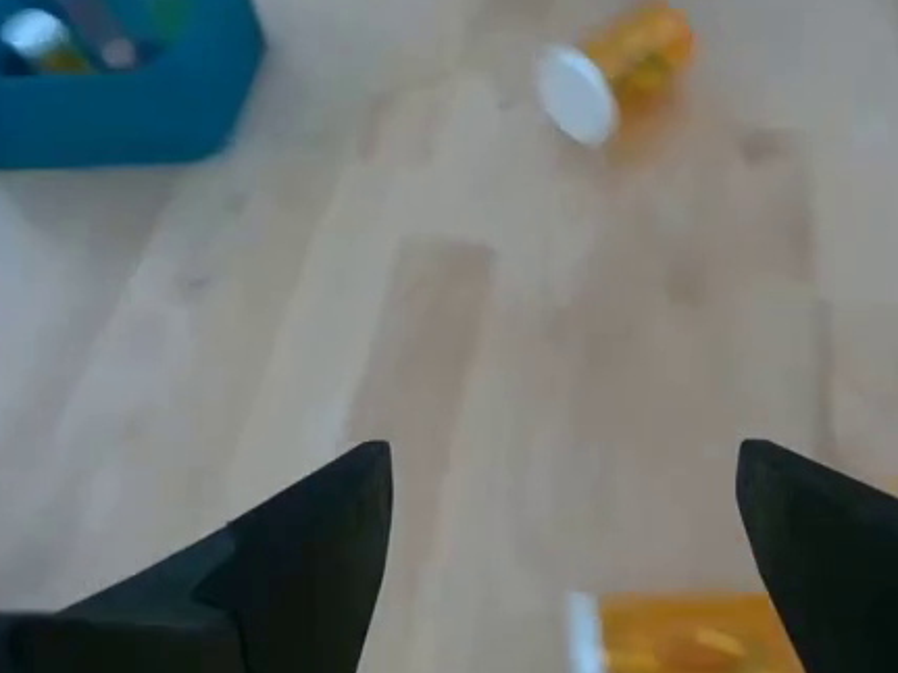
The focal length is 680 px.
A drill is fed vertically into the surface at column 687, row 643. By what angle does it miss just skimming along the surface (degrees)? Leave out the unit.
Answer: 80
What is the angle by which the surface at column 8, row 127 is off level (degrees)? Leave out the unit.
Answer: 87
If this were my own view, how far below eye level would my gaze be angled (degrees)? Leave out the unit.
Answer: 58
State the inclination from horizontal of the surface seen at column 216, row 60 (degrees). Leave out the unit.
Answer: 84
